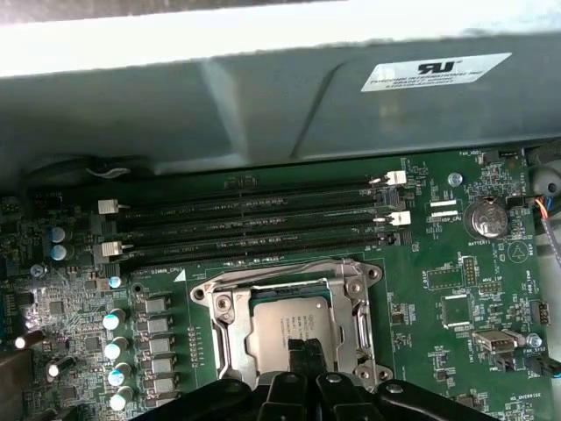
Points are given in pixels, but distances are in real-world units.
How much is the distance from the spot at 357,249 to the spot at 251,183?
Approx. 6.8 centimeters.
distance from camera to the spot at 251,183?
Approx. 18.7 centimeters.
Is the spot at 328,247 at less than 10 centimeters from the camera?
No.
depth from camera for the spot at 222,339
Approx. 18.1 centimeters.
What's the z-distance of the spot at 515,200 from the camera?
Approx. 19.2 centimeters.
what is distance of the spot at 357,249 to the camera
Approx. 18.9 centimeters.
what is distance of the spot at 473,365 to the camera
Approx. 19.2 centimeters.
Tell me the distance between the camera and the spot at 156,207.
Approx. 18.2 centimeters.
